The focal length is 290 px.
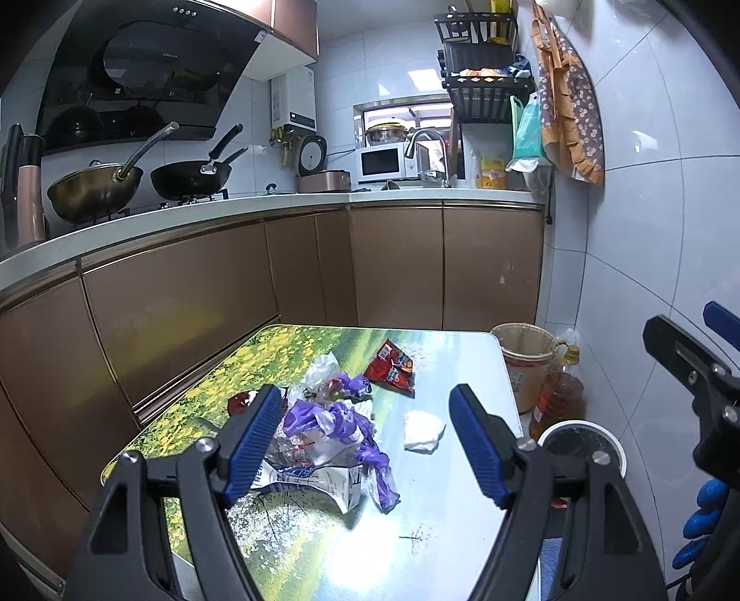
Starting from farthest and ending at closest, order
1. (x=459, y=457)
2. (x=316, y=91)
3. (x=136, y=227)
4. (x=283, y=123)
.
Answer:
(x=316, y=91), (x=283, y=123), (x=136, y=227), (x=459, y=457)

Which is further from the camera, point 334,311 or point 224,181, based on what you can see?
point 334,311

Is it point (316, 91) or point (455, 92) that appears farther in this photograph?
point (316, 91)

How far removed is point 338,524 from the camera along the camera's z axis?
23.7 cm

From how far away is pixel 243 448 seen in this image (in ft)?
0.248

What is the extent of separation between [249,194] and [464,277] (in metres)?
1.222

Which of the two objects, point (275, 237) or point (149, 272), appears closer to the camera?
point (149, 272)

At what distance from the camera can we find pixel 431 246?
4.070ft

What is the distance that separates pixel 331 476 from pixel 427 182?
1.686 m

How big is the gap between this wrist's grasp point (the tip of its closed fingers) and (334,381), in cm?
33.2

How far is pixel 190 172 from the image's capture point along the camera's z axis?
712 mm

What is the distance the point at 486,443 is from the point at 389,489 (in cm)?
24.1

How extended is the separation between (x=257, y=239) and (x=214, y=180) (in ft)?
1.056

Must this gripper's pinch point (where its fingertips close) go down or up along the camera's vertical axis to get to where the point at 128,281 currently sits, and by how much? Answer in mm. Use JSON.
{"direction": "up", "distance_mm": 94}

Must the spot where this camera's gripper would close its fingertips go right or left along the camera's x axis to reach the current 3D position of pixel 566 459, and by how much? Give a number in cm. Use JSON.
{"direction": "right", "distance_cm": 6.3}

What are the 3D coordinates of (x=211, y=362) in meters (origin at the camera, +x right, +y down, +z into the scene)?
(-0.400, 0.133, 0.650)

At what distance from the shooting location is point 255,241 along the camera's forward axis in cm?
77.9

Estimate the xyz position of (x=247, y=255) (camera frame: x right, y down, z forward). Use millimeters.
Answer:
(-341, -157, 753)

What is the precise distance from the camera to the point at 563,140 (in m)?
0.655

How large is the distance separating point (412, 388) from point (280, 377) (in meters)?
0.249

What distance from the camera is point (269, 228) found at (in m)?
0.830

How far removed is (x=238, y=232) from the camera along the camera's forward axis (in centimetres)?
71.1

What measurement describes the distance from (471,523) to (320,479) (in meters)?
0.166

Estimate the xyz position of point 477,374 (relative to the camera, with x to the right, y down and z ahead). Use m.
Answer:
(0.198, 0.113, 0.470)

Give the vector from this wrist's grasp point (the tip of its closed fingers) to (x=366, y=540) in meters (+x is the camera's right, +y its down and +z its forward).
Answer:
(0.000, 0.196, 0.085)

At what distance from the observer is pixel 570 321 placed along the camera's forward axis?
942 mm

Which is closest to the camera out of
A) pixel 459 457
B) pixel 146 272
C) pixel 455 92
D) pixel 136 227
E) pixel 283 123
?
pixel 459 457
